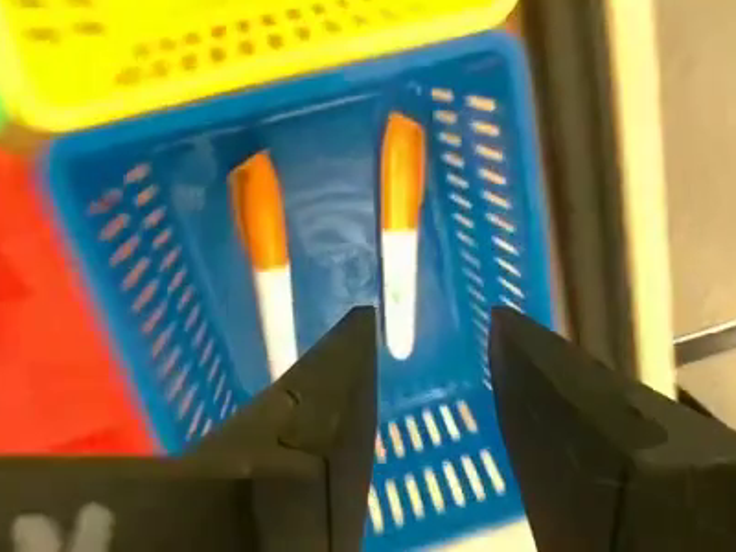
(1) Which half of the picture would contain the part of the blue basket located at x=138, y=172, left or right, after a flip that keeps the left and right edges where they are? Answer in JSON.
Solution: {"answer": "left"}
(2) What sign is the blue basket located at x=138, y=172's horizontal offset from centre if rightward counts as positive, negative or positive? Answer in JSON.
Solution: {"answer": "negative"}
